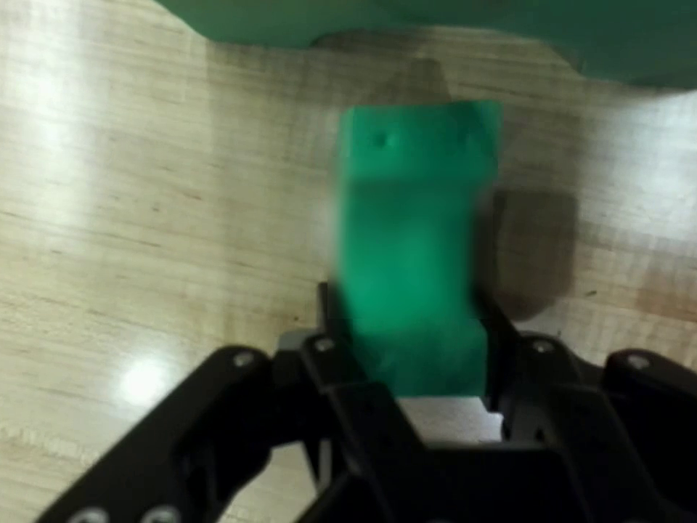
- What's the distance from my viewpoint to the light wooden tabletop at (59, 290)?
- roughly 18.8 centimeters
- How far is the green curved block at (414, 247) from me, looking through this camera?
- roughly 13.7 centimeters
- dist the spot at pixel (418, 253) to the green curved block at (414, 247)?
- roughly 0.2 centimeters
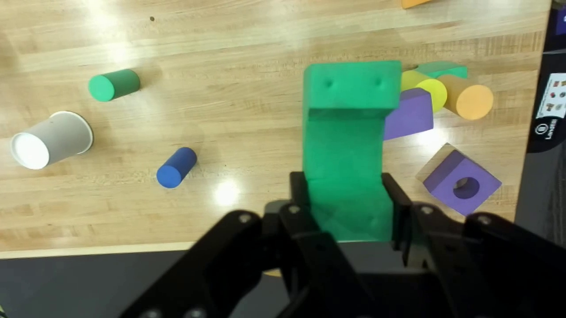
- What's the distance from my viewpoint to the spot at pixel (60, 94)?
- roughly 53.0 centimeters
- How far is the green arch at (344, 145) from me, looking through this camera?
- roughly 15.4 centimeters
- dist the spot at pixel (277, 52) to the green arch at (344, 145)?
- roughly 36.3 centimeters
